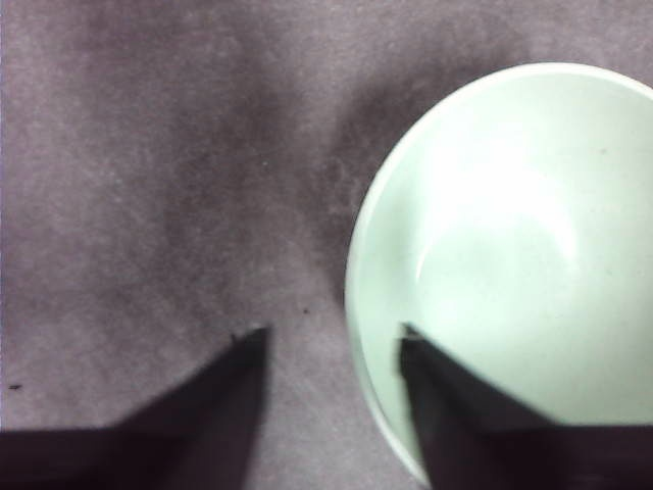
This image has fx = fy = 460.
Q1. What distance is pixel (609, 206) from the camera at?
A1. 18.2 cm

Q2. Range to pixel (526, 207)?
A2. 19.2 cm

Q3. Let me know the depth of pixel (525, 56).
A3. 20.8 cm

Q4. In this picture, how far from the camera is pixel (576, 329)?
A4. 18.8 cm

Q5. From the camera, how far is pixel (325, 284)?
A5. 18.6 cm

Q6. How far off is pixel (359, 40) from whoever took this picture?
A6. 19.3 cm

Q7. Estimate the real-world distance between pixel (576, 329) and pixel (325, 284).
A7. 10.3 cm

